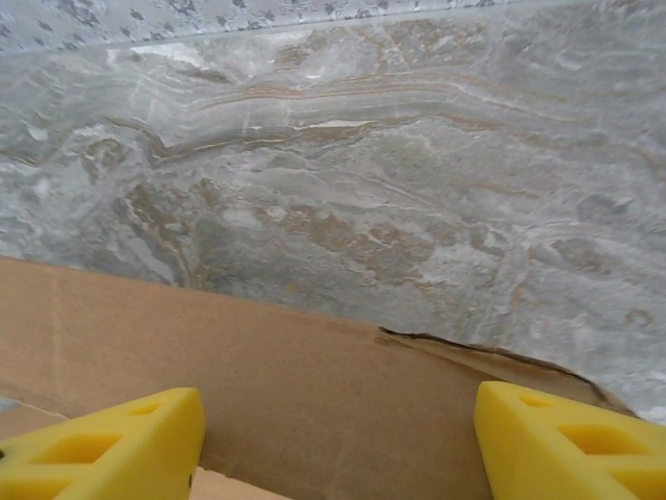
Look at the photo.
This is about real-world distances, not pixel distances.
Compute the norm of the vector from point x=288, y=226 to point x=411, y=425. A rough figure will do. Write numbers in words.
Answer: Twenty-five centimetres
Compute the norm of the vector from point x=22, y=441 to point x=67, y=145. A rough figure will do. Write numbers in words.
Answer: Forty-three centimetres
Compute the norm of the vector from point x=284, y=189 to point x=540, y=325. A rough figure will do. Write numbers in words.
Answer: Twenty-two centimetres
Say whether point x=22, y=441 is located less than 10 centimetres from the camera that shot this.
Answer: Yes
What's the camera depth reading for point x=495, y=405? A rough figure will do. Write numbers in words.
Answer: Eight centimetres
